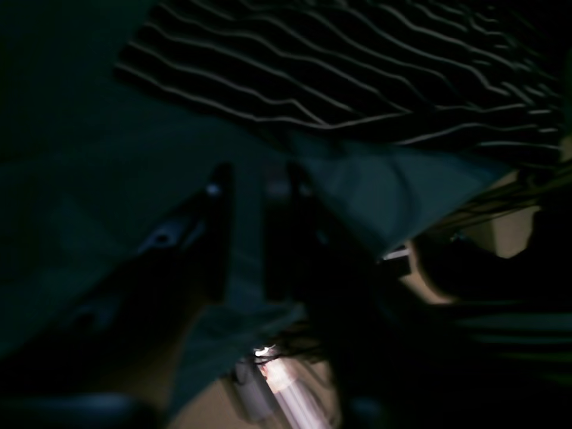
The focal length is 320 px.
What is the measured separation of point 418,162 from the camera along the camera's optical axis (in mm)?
352

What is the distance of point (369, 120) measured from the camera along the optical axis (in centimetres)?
33.6

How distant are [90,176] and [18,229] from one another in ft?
0.190

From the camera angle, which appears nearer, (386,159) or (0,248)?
(0,248)

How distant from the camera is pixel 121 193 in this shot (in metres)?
0.231

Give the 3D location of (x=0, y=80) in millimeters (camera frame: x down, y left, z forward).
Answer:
(-100, 210, 220)

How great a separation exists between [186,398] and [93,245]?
125 mm

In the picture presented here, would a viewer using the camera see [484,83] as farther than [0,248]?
Yes

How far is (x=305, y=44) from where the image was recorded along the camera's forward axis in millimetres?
335

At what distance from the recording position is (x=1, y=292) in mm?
186

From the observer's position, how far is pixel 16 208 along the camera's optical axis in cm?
20.2

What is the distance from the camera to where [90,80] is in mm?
245

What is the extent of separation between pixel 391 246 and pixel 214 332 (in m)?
0.178

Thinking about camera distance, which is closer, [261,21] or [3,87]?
[3,87]

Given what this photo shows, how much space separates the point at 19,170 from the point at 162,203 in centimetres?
9.9

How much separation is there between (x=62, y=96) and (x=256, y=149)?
156 millimetres

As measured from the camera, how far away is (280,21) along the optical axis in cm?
33.2

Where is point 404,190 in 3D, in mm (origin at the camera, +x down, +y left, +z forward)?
(-24, -117, 333)

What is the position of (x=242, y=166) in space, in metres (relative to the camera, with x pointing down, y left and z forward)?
(-0.041, 0.038, 0.274)

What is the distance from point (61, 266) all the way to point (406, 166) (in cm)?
31.8

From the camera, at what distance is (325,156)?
309 millimetres
